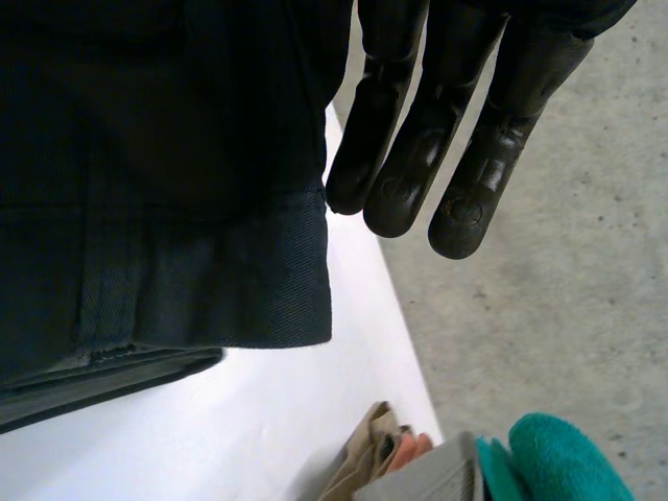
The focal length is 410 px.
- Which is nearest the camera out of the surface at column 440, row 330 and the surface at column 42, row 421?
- The surface at column 42, row 421
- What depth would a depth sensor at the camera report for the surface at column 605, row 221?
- 19 inches
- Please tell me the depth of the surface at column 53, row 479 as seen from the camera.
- 5 inches
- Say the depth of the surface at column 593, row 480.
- 9 inches
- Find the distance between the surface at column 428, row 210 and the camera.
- 21 inches
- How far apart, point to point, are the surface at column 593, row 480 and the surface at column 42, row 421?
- 10 inches
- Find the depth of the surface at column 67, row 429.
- 5 inches
